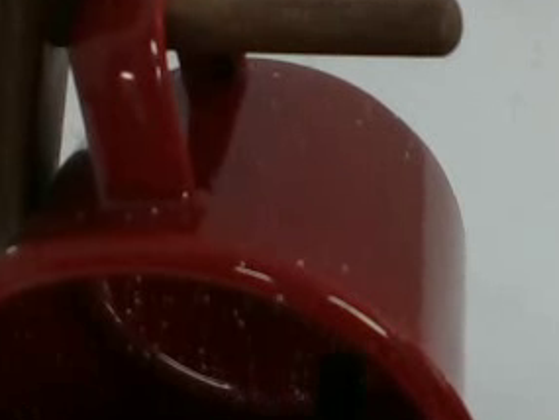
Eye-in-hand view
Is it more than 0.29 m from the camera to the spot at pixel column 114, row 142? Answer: no
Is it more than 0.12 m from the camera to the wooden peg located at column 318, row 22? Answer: yes
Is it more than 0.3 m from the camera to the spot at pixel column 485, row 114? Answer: yes
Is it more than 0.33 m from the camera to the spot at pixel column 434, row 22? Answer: no
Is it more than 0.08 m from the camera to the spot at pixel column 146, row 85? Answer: yes
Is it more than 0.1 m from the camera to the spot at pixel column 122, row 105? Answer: yes
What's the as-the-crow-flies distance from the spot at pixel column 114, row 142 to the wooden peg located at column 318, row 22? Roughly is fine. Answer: That's roughly 0.03 m.
